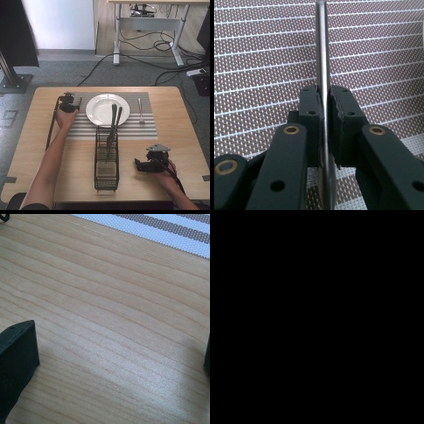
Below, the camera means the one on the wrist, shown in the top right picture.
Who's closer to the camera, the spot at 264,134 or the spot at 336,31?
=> the spot at 264,134
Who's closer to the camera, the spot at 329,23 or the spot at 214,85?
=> the spot at 214,85
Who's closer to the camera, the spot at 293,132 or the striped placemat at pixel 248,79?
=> the spot at 293,132
